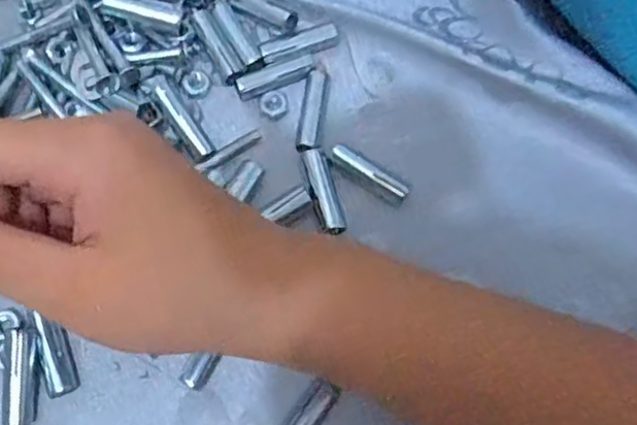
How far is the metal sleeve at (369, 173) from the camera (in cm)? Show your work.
Edge pixels: (329, 150), (408, 196)
Actual size: about 4.1 cm
Size in pixels = sqrt((408 - 329)^2 + (196 - 150)^2) = 91 px
Focal length: about 650 px
Distance from the camera = focal length * actual size / size in pixels = 650 * 4.1 / 91 = 29.3 cm
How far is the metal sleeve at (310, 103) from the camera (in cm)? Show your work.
Edge pixels: (318, 67), (306, 150)
Actual size: about 4.0 cm
Size in pixels = sqrt((318 - 306)^2 + (150 - 67)^2) = 84 px
Distance from the camera = focal length * actual size / size in pixels = 650 * 4.0 / 84 = 31.0 cm
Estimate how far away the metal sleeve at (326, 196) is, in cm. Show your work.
Edge pixels: (310, 148), (337, 235)
Actual size: about 4.1 cm
Size in pixels = sqrt((337 - 310)^2 + (235 - 148)^2) = 91 px
Distance from the camera = focal length * actual size / size in pixels = 650 * 4.1 / 91 = 29.3 cm
